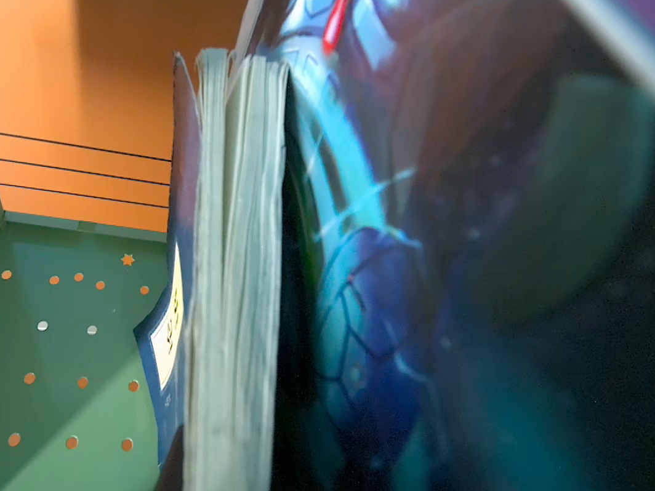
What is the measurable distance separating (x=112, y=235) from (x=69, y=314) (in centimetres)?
6.2

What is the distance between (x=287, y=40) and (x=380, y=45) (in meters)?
0.06

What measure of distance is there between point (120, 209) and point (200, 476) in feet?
1.45

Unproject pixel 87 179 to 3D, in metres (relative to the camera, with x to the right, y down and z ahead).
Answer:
(-0.257, -0.065, 0.397)

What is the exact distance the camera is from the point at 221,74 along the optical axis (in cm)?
9.1

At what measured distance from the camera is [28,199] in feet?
1.31

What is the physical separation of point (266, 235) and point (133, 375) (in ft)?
0.66

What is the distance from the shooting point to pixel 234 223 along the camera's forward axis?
0.08m

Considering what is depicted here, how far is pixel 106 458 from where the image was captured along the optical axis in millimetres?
212

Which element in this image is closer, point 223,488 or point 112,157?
point 223,488

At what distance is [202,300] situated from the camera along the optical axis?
0.250ft

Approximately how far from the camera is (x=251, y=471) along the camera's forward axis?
71 millimetres

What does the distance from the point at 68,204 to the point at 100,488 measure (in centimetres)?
32.3

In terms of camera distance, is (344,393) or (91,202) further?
(91,202)

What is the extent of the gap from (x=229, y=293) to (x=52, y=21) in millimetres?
318

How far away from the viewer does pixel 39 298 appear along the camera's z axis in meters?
0.23

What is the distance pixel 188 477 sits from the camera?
0.07 metres

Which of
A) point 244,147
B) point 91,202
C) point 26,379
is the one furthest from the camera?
point 91,202

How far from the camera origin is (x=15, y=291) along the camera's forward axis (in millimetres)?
226

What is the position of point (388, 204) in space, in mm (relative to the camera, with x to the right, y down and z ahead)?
(8, -6, 68)

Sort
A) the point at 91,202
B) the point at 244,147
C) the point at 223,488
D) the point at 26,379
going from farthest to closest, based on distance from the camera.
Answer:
the point at 91,202 > the point at 26,379 > the point at 244,147 > the point at 223,488

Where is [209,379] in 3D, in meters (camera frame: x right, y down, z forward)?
(-0.021, 0.022, 0.072)

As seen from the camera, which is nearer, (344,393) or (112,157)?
(344,393)
